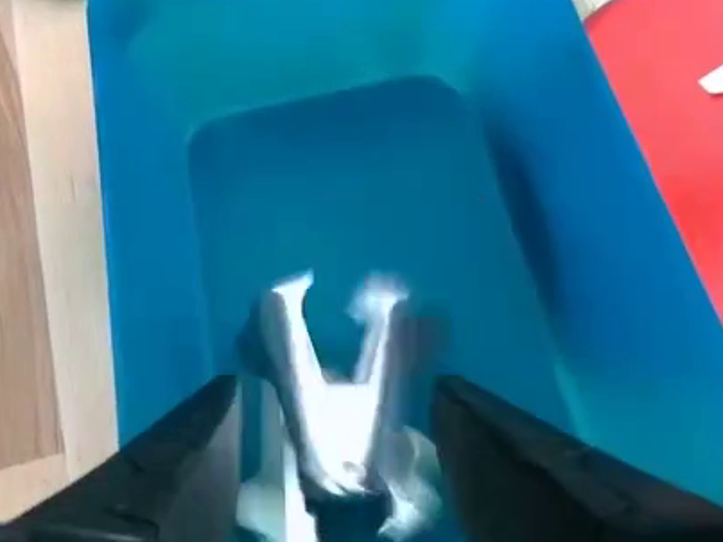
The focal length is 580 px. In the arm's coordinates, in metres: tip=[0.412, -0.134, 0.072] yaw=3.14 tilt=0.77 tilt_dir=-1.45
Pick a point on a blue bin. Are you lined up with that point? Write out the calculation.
Blue bin: pixel (363, 124)
Where the gripper would land if lowered vertically: (353, 446)
Error right in the picture ≈ 0.008 m
Error up in the picture ≈ 0.120 m
Picture right, in the arm's axes = (cos(yaw), sin(yaw)) = (cos(3.14), sin(3.14)) = (-1.000, 0.002)
Picture up, in the arm's axes = (-sin(yaw), cos(yaw)) = (-0.002, -1.000)
Move = error right × picture right + error up × picture up = 0.008 × (-1.000, 0.002) + 0.120 × (-0.002, -1.000) = (-0.008, -0.120) m
Target = tip + move = (0.412, -0.134) + (-0.008, -0.120) = (0.404, -0.254) m
Length of the move = √((-0.008)² + (-0.120)²) = 0.120 m
Lined up (within 0.02 m)? 0.120 ≥ 0.02, so no
